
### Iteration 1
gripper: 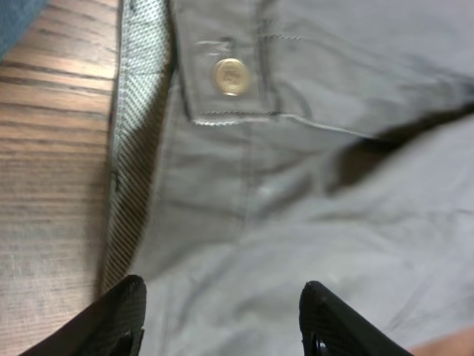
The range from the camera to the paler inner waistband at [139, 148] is 142 millimeters.

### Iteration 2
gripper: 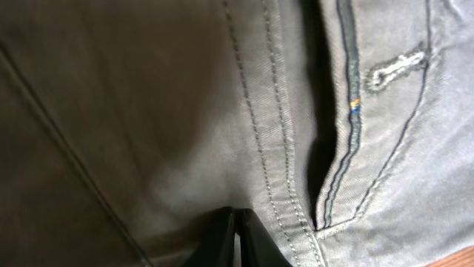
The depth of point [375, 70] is 92 millimeters.
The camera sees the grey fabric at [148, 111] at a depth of 77 millimeters.
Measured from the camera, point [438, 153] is 122 millimeters away.

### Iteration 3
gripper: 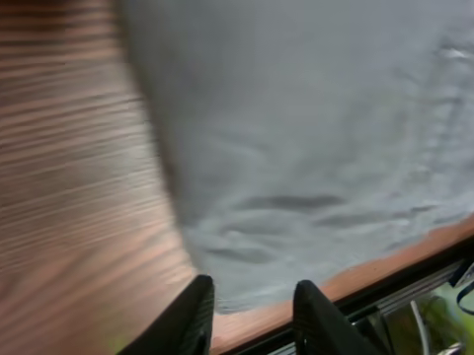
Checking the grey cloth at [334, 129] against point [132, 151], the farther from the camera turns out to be the grey cloth at [334, 129].
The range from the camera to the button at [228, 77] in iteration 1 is 149 millimeters.
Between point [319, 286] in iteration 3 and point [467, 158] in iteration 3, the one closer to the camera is point [467, 158] in iteration 3.
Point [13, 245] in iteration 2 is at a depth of 82 millimeters.
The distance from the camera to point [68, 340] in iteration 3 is 209 millimeters.
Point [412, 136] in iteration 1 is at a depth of 224 millimeters.
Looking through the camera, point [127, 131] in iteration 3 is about 133 millimeters away.
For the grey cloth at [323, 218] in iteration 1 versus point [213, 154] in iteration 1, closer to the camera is point [213, 154] in iteration 1.
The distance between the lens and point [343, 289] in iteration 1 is 238 millimeters.
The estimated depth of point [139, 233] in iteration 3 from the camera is 172 millimeters.
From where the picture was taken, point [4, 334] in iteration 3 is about 183 millimeters away.
